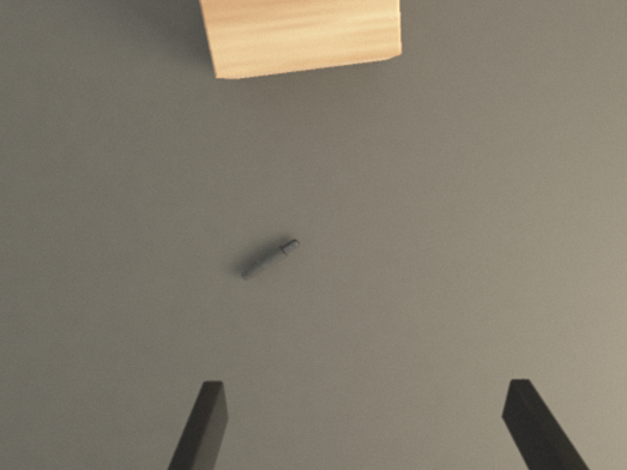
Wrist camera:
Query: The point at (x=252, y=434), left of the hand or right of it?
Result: left
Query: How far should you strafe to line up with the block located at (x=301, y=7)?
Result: left by 21 millimeters
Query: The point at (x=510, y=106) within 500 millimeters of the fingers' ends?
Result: yes
